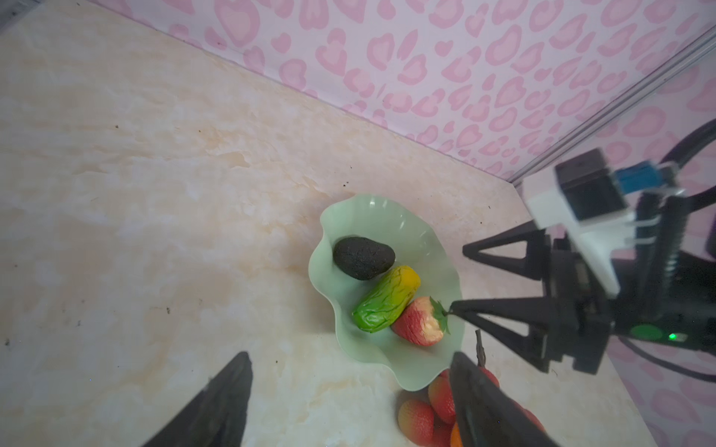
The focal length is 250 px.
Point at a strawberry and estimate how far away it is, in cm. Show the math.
Position in the image: (421, 323)
Edge pixels: (409, 341), (439, 304)
Span in pixels = sqrt((439 - 409)**2 + (341 - 304)**2) = 48 px
Actual span ~ 5.6 cm
Depth = focal length * actual span / span in pixels = 250 * 5.6 / 48 = 29.2 cm
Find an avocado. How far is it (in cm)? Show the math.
Position in the image: (364, 258)
Edge pixels: (355, 278), (369, 239)
Span in pixels = sqrt((369 - 355)**2 + (278 - 239)**2) = 41 px
Actual span ~ 5.2 cm
Depth = focal length * actual span / span in pixels = 250 * 5.2 / 41 = 31.7 cm
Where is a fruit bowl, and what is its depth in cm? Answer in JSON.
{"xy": [369, 216], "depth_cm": 36.5}
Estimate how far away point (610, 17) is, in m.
0.511
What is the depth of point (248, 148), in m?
0.380
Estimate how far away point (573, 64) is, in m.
0.579
